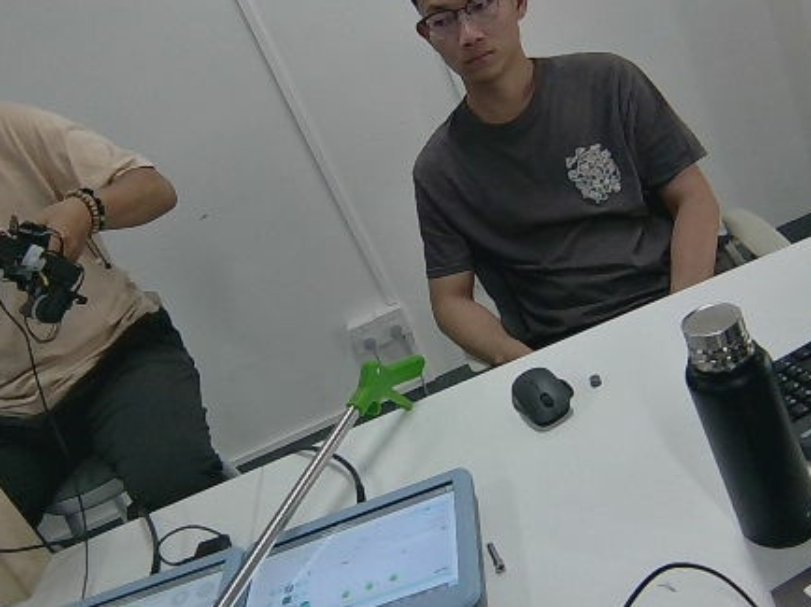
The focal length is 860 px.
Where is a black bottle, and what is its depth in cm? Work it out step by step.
Position in the image: (727, 374)
Opposite edges: (709, 439), (786, 413)
Size in the image = sqrt((786 - 709)^2 + (439 - 413)^2) = 81 px
True size: about 6.4 cm
Distance = focal length * true size / size in the image = 860 * 6.4 / 81 = 68.0 cm
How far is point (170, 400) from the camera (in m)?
1.463
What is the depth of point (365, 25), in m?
2.227
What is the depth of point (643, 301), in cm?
147.5
